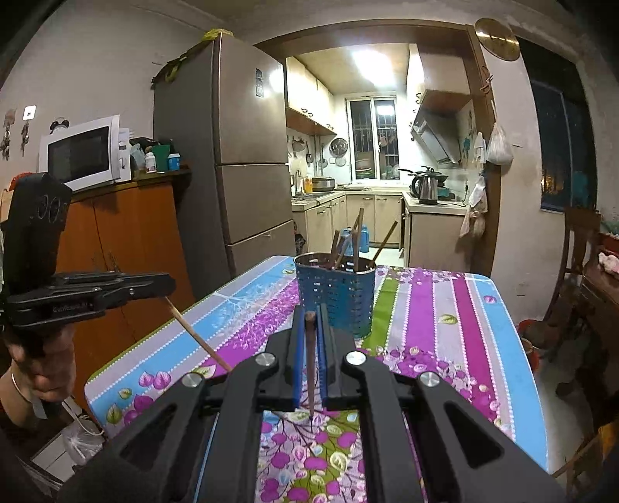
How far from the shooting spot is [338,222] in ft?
9.315

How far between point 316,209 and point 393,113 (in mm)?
2336

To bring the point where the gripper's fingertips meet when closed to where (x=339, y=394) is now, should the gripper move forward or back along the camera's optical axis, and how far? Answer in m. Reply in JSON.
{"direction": "back", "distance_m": 0.061}

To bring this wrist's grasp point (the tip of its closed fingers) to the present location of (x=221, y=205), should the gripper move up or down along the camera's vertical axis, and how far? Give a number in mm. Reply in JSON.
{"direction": "up", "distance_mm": 257}

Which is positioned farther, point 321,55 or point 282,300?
point 321,55

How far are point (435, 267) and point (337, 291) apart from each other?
1.541m

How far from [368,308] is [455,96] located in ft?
5.959

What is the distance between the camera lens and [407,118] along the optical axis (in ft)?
9.515

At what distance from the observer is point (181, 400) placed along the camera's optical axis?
0.178 feet

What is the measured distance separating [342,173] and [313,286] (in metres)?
3.344

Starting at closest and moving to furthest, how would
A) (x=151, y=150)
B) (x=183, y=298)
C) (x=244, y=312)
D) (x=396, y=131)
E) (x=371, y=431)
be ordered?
(x=371, y=431) → (x=244, y=312) → (x=151, y=150) → (x=183, y=298) → (x=396, y=131)

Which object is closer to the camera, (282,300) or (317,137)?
(282,300)

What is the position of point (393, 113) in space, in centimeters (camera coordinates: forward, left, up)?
(300.7, -125.9, 218.2)

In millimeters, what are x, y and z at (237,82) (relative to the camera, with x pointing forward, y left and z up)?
(856, 346, 817)

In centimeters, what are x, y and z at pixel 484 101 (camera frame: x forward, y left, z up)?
(93.7, -108.1, 96.1)

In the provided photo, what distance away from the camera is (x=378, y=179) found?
135.78 inches

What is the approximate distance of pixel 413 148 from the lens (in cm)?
300.2

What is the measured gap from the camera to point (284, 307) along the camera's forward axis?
1.825 feet

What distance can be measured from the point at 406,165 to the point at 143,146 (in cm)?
334.0

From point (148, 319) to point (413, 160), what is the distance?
11.723 ft

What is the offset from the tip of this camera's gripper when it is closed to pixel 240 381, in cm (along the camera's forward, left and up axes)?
(-6.2, 2.4, -0.4)

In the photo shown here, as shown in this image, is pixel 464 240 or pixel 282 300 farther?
pixel 464 240

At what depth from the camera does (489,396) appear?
236mm

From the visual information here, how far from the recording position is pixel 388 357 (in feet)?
1.210

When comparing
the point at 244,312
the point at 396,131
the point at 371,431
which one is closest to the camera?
the point at 371,431

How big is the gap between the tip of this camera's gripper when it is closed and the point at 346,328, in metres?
0.316

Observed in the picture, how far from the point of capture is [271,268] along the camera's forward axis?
2.590 feet
